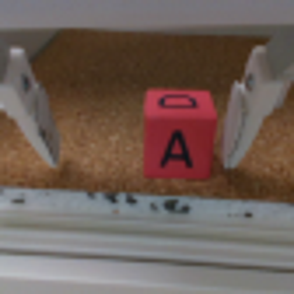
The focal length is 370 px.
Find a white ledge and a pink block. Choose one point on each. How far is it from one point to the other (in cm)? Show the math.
White ledge: at (141, 211), depth ≈ 18.9 cm
Pink block: at (183, 131), depth ≈ 17.8 cm
Gap across the image ≈ 4.6 cm
Depth gap = 18.9 - 17.8 = 1.1 cm
Total distance = √(gap across the image² + depth gap²) = √(4.6² + 1.1²) = 4.7 cm
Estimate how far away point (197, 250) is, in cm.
16.9
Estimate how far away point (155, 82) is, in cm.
31.0
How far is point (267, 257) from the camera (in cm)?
16.6
